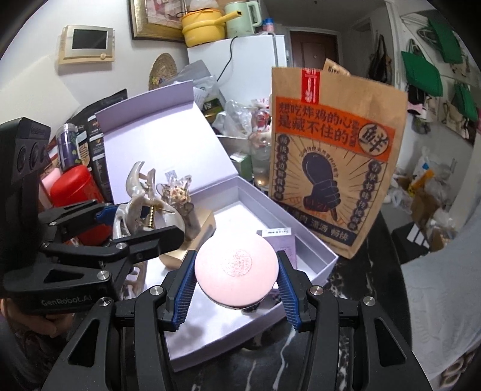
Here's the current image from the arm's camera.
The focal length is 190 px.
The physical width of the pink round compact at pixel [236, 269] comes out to 48 mm.
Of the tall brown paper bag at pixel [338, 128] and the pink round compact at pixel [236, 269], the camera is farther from the tall brown paper bag.
